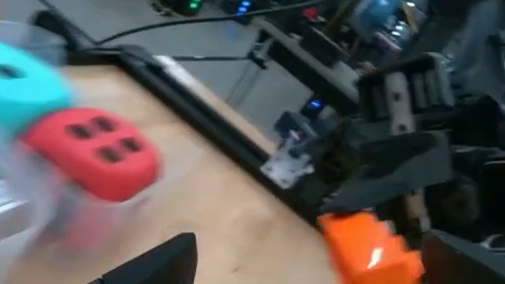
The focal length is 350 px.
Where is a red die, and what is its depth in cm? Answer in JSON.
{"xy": [88, 140], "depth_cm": 23.9}
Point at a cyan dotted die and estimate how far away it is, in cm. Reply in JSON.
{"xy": [8, 85], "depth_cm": 23.2}
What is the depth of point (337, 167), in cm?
52.0
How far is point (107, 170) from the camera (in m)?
0.231
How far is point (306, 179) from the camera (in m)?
0.538
